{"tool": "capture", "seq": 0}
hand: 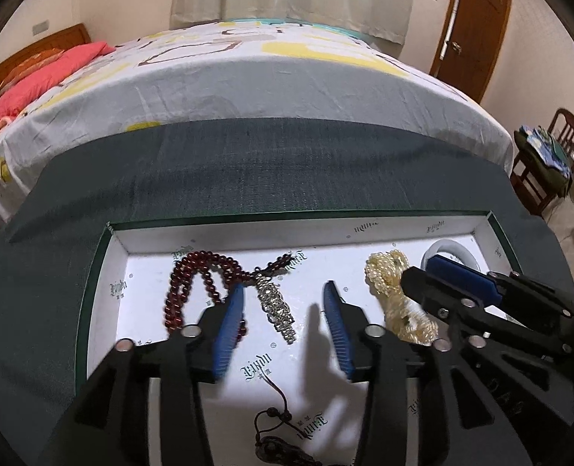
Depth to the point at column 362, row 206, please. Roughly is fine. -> about 212 millimeters
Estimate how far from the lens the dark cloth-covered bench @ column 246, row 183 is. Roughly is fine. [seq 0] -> about 214 millimeters
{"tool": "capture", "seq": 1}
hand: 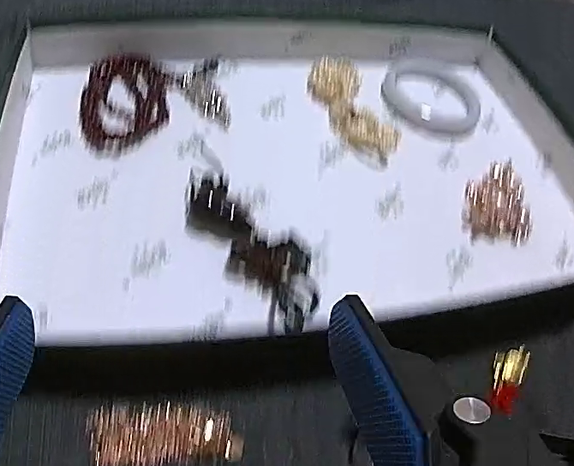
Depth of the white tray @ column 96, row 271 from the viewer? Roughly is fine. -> about 213 millimeters
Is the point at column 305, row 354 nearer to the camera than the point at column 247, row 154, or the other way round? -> the point at column 305, row 354
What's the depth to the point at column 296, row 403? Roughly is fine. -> about 197 millimeters
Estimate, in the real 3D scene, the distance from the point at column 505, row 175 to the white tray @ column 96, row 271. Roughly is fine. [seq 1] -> about 214 millimeters
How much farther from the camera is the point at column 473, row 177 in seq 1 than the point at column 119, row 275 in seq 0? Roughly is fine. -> 167 millimeters
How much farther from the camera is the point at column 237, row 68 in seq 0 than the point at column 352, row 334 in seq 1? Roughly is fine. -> 153 millimeters
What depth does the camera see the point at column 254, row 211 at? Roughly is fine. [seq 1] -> about 249 millimeters
